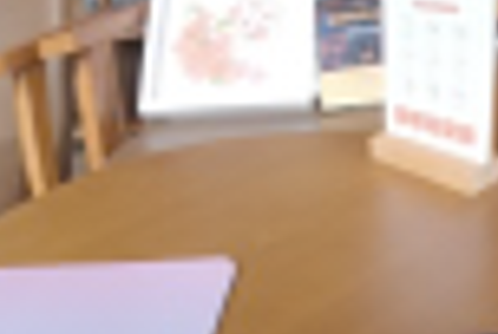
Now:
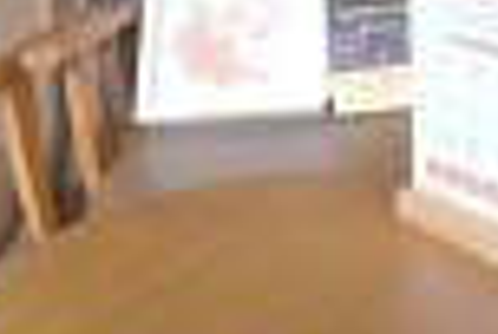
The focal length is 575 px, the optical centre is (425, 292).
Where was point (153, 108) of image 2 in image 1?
[155, 101]
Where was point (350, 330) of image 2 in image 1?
[327, 231]
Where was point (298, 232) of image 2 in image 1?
[285, 170]
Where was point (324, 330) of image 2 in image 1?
[305, 231]
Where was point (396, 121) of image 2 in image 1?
[377, 113]
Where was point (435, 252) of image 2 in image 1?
[402, 181]
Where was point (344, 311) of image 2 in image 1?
[322, 219]
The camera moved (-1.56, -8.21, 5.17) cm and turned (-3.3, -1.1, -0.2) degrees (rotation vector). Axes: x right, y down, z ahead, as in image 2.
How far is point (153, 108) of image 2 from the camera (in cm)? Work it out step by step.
In image 1: (155, 101)
Lens distortion: too large to triangulate
Estimated depth ≈ 75.9 cm
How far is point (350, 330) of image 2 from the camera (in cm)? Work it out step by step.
In image 1: (327, 231)
Lens distortion: small
Without the rotation = (327, 231) rotated by (3.3, 1.1, 0.2) degrees = (338, 197)
Disparity in y = 197 - 330 = -133 px
Pixels from centre = 197 - 292 = -95 px
Depth = (focal length · move down - pixels from centre · move ahead) / disparity = (575 · (-8.21) - (-95) · 5.17) / (-133) = (-4720.75 - (-491.15)) / (-133) = -4229.6 / (-133) = 31.8 cm
